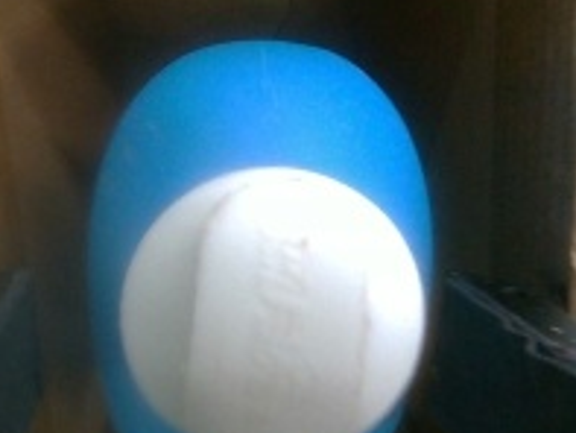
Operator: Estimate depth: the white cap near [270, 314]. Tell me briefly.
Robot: Approximately 0.066 m.
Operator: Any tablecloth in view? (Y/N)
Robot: N
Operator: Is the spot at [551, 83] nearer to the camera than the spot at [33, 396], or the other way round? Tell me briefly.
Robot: The spot at [33, 396], it seems.
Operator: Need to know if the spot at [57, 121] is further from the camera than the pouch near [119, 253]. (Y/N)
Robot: I can't find the pouch in this picture.
